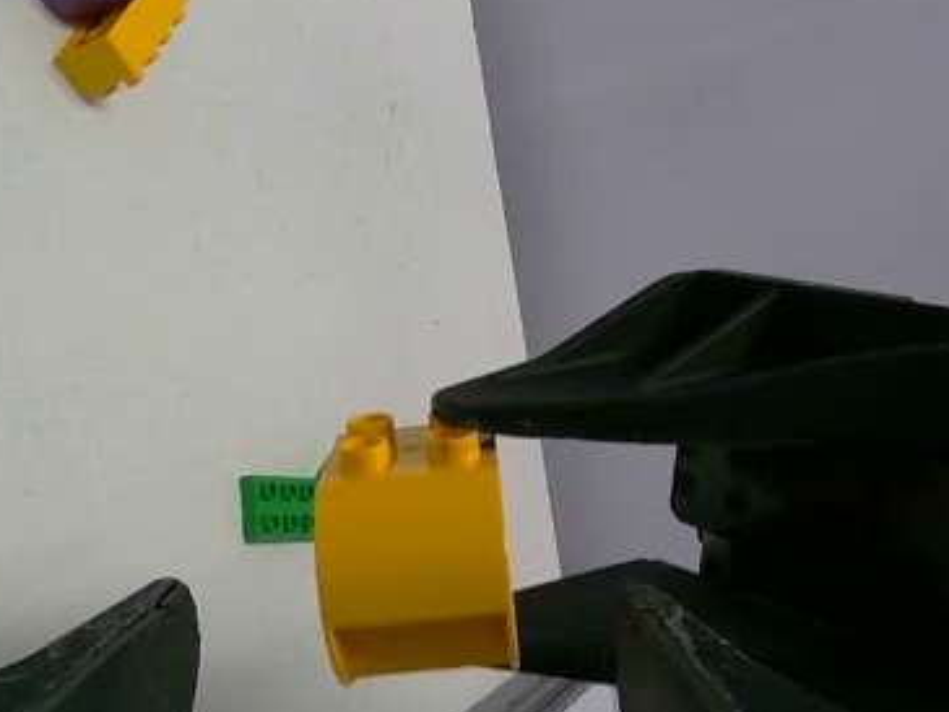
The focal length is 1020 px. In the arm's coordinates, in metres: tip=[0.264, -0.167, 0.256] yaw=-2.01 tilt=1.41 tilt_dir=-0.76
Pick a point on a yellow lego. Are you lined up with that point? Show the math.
Yellow lego: at (412, 513)
Spot straight below the gripper: left of the image
Error right in the image ≈ 0.014 m
Error up in the image ≈ 0.020 m
Image right, in the arm's axes = (cos(yaw), sin(yaw)) = (cos(-2.01), sin(-2.01)) = (-0.425, -0.905)
Image up, in the arm's axes = (-sin(yaw), cos(yaw)) = (0.905, -0.425)
Move = error right × image right + error up × image up = 0.014 × (-0.425, -0.905) + 0.020 × (0.905, -0.425) = (0.012, -0.021) m
Target = tip + move = (0.264, -0.167) + (0.012, -0.021) = (0.276, -0.188) m
Distance to move = √(0.012² + (-0.021)²) = 0.024 m
Lined up (within 0.02 m)? 0.024 ≥ 0.02, so no
